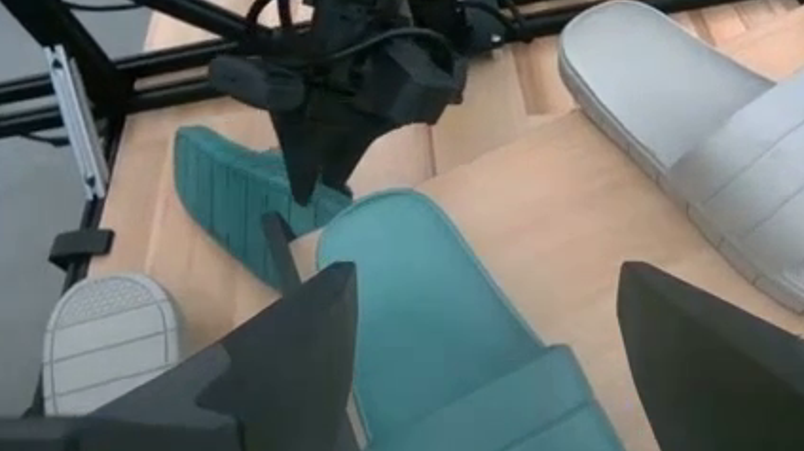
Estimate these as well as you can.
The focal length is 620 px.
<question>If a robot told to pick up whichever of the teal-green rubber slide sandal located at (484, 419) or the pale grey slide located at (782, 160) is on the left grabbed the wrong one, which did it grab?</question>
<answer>The pale grey slide</answer>
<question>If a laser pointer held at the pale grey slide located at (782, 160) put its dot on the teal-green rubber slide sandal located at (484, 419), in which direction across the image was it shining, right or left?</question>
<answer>Left</answer>
